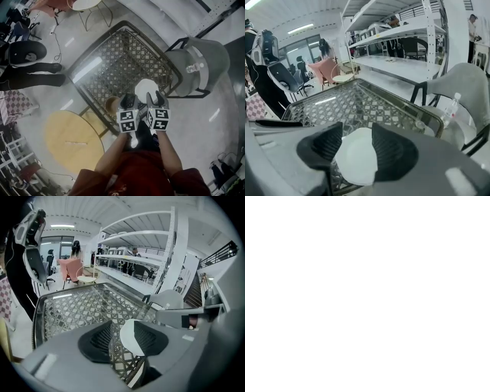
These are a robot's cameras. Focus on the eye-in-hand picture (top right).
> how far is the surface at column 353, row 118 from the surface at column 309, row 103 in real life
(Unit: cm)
around 35.1 cm
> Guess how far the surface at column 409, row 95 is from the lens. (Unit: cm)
around 110.9 cm
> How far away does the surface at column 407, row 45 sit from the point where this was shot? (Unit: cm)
around 109.5 cm
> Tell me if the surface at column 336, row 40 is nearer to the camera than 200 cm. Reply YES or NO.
NO
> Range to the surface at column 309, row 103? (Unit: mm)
around 431 mm
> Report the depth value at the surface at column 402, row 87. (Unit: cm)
around 130.5 cm
